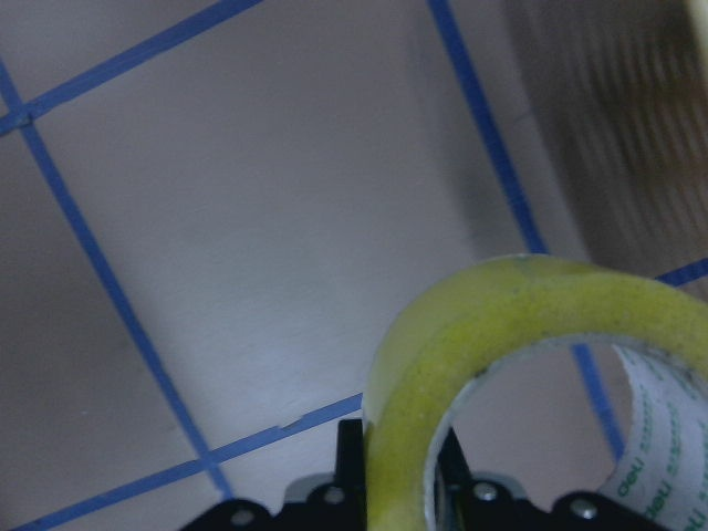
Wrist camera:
* **point-to-point distance the spot at <589, 233>–the spot at <458, 63> (centimetres):** 11.8
* **estimated 3D distance, the roll at <498, 321> to the spot at <531, 260> (centimetres):** 3.7
* **the roll at <498, 321> distance to camera (centimetres):** 12.1
* **the spot at <505, 185> camera range (centimetres):** 28.3
